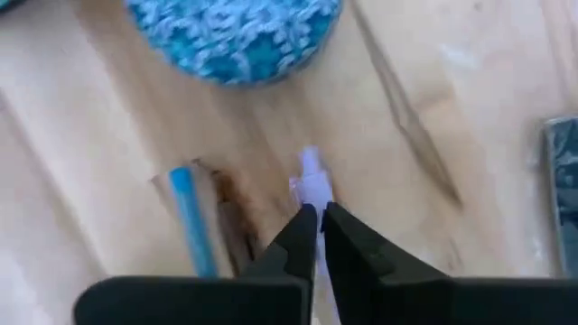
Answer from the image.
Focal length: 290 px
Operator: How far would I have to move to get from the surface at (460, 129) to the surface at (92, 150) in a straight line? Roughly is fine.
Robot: 159 millimeters
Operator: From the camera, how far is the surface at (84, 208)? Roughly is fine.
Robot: 138 millimeters
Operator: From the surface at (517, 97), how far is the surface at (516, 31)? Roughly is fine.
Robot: 24 millimeters
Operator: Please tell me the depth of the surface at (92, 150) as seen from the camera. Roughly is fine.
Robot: 132 millimeters
